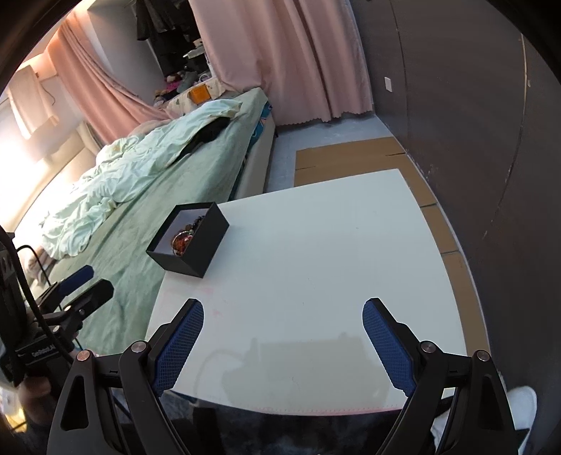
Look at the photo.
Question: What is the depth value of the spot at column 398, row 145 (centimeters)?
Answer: 113.8 cm.

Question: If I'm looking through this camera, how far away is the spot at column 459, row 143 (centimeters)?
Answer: 51.4 cm.

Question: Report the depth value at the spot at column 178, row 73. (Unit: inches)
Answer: 75.5 in.

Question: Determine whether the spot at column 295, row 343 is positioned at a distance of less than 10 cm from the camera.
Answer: No.

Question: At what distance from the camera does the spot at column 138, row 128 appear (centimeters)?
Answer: 144.5 cm.

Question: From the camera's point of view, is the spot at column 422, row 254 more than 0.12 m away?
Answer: Yes.

